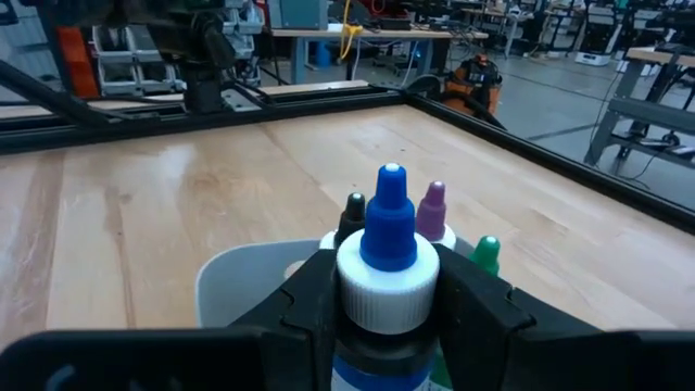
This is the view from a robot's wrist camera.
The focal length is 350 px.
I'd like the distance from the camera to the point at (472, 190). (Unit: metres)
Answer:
Approximately 0.409 m
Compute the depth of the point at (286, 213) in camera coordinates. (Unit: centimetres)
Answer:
Approximately 34.3 cm
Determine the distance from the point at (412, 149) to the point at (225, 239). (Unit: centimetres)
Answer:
Approximately 29.5 cm
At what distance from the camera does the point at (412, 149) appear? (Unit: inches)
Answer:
Approximately 19.6 in
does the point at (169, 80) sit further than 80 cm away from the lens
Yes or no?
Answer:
Yes
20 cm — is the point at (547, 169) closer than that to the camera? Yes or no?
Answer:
No
